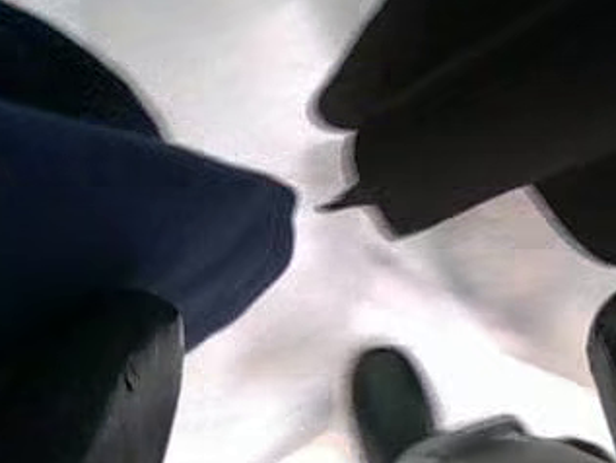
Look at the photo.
The distance between the camera and the spot at <263, 106> comes out to 26.8 inches.
Between the spot at <98, 277> and the spot at <513, 351>, the distance is 24.0 inches.
In camera coordinates, the spot at <76, 343> has a depth of 3.1 inches.
The actual distance between the spot at <263, 106> and the spot at <76, 343> is close to 24.1 inches.
For the spot at <513, 351> versus the spot at <171, 362>, the deeper object is the spot at <513, 351>.
Measured from the camera, the spot at <94, 355> is 3.1 inches away.
